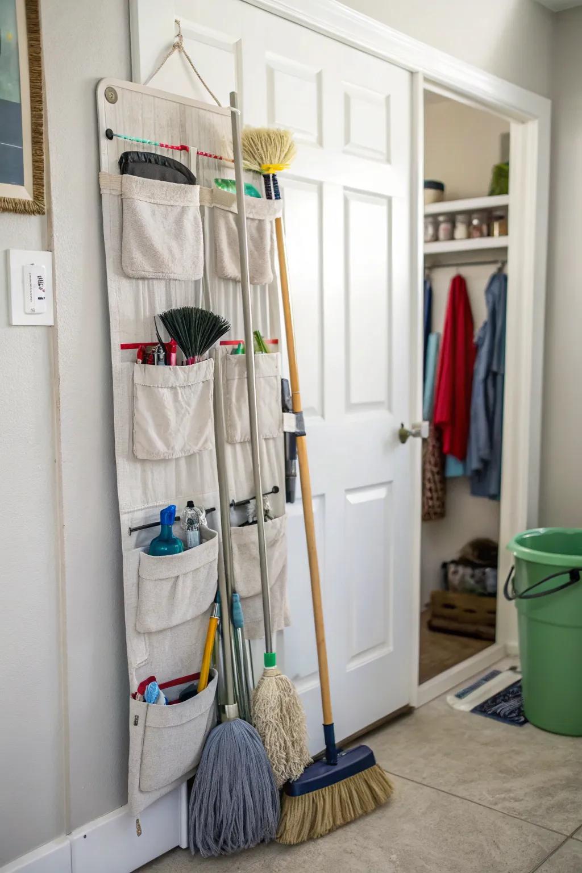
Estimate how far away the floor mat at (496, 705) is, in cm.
280.5
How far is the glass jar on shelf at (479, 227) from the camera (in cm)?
348.2
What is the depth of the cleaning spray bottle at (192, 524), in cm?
186.2
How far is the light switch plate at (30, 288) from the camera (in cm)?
161.7
